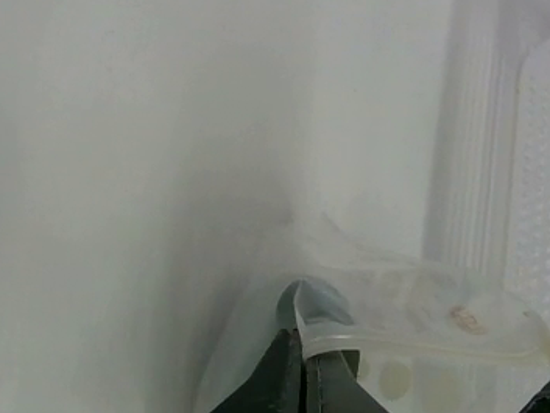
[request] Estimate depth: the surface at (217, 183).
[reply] Looks like 29.6 centimeters.
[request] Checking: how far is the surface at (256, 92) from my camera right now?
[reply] 31.9 centimeters, roughly.
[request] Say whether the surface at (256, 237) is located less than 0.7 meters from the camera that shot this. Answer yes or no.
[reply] Yes.
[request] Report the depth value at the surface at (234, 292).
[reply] It's 28.9 centimeters away.
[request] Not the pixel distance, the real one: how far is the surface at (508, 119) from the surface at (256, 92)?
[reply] 21.6 centimeters or so.
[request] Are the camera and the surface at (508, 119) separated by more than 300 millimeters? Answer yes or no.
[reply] Yes.
